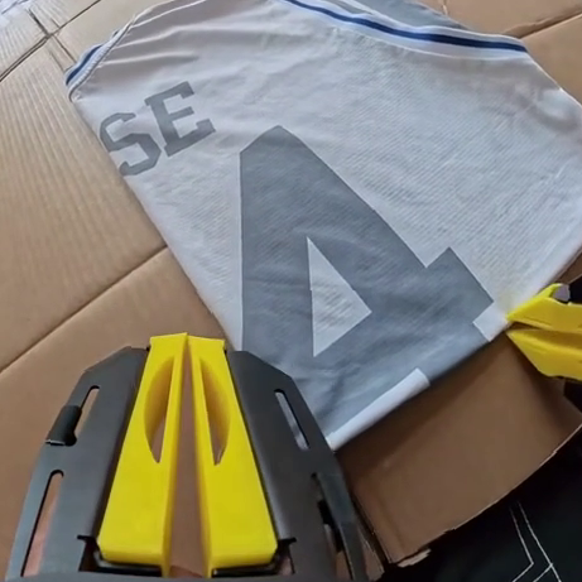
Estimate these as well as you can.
Question: What distance separates the surface at (131, 279) from the camera (millimetres)?
Answer: 283 millimeters

Question: What distance separates the surface at (345, 376) from the camera (millimetres)?
Answer: 243 millimeters

Question: What distance separates the surface at (155, 162) from the camera (millimetres)?
Answer: 305 millimeters

Question: What distance separates the surface at (422, 287) from the camera (millimetres)?
Answer: 256 millimeters

Question: What distance separates the surface at (11, 284) from the camera (millimetres)?
Answer: 304 millimeters

Question: What distance separates the surface at (158, 121) from the camera (millimetres)?
Answer: 318 millimeters

Question: i need the depth for the surface at (220, 229)
In millimetres, please.
Answer: 282 millimeters

Question: how far between the surface at (345, 376) and the surface at (155, 162)
In millimetres, please.
Answer: 247 millimeters

